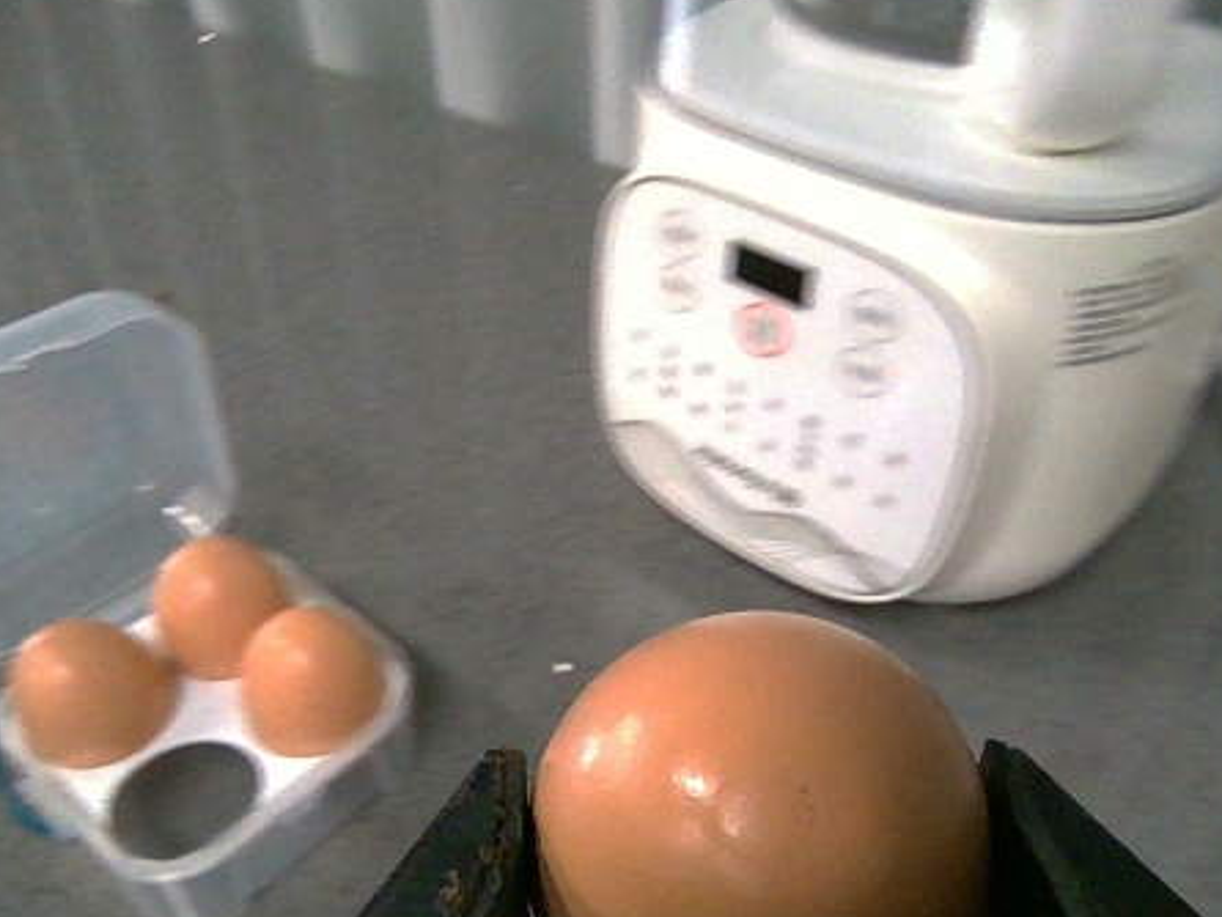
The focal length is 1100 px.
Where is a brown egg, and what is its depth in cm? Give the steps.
Position in the image: (762, 797)
Opposite edges: (539, 846), (987, 846)
Size in the image = 987 − 539 = 448 px
Real size ≈ 3.6 cm
Distance = focal length × real size ÷ size in the image = 1100 × 3.6 ÷ 448 = 8.8 cm
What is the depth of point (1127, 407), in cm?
33.3
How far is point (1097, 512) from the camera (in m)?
0.365
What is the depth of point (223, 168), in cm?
69.9
